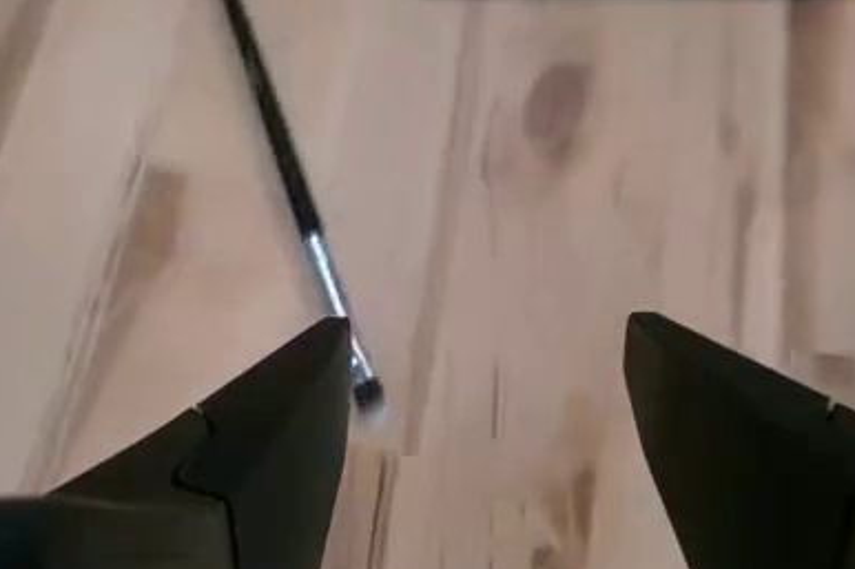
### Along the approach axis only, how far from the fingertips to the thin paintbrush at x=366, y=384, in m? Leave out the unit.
0.060

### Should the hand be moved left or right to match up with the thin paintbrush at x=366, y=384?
left

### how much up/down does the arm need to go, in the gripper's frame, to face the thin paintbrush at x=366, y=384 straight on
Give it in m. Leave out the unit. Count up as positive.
-0.048

